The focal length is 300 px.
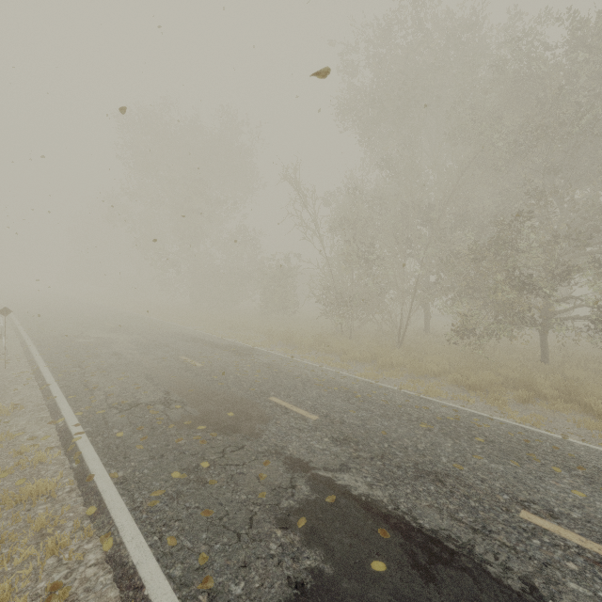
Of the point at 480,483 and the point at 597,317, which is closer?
the point at 480,483

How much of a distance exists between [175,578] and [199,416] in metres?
3.43

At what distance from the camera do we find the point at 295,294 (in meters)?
25.8

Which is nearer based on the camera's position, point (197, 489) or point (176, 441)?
point (197, 489)

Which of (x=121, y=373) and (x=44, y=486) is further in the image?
(x=121, y=373)

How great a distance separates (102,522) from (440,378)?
33.8 ft

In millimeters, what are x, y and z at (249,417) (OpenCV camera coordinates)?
(-1060, 2403, 6227)

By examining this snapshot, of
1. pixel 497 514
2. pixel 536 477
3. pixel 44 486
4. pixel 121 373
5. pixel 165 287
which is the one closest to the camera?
pixel 497 514

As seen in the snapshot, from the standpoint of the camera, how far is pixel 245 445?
16.9ft

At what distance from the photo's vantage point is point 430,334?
61.1 ft

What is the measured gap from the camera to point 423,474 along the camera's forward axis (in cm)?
455

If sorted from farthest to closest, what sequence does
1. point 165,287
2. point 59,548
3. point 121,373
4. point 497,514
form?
point 165,287
point 121,373
point 497,514
point 59,548

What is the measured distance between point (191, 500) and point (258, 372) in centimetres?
549

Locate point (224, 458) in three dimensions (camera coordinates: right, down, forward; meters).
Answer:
(-1.22, 2.50, 4.78)

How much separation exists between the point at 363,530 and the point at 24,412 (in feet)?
24.0

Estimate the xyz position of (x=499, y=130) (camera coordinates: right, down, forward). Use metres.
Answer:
(7.37, -6.32, 11.15)

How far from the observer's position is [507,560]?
10.4 ft

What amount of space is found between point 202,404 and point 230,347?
20.5ft

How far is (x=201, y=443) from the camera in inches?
203

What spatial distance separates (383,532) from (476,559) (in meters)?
0.94

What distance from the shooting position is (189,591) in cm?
278

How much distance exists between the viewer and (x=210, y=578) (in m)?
2.87
